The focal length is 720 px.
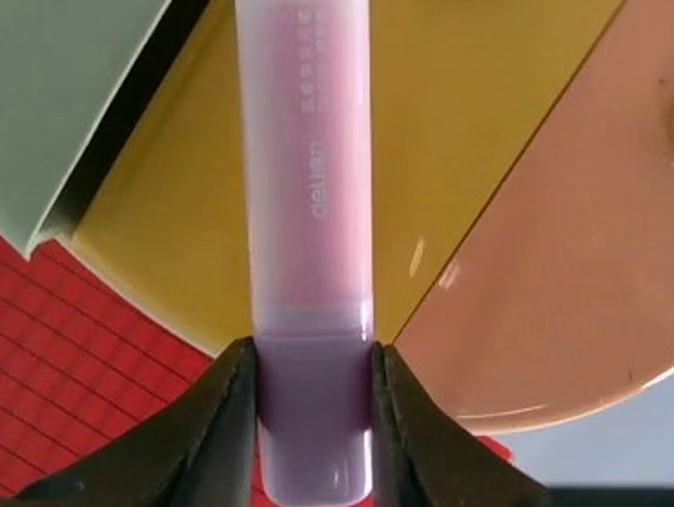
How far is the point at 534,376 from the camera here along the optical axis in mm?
181

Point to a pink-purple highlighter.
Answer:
(303, 154)

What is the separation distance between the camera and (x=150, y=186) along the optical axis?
0.168 m

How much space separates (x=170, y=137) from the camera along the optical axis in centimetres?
16.5

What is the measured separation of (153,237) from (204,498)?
98 mm

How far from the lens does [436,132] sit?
16.7cm

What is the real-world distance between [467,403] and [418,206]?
0.053 metres

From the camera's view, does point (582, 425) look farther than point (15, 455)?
Yes

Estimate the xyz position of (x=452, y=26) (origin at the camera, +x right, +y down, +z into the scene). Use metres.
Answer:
(0.026, -0.051, 0.162)

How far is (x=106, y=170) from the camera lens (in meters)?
0.165

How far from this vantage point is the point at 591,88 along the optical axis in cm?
16.6

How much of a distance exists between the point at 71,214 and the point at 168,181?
0.075 ft

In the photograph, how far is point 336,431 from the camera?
0.444ft

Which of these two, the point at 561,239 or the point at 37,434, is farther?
the point at 37,434

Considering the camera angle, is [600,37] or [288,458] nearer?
[288,458]

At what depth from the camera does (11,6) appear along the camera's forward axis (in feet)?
0.442

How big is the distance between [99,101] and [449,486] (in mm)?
102

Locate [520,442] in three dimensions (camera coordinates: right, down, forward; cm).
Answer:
(16.2, 16.7, 62.4)
